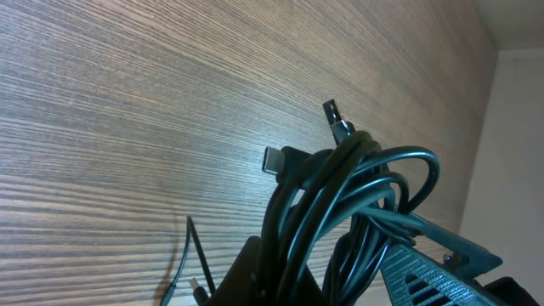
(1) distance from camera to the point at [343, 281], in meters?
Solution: about 0.124 m
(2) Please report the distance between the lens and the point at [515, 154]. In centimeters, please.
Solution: about 74.7 cm
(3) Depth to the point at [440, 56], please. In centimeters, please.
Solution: about 55.5 cm
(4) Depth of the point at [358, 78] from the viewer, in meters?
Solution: about 0.393 m
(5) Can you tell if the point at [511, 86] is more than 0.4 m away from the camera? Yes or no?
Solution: yes
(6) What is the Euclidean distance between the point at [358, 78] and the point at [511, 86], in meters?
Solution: about 0.699 m
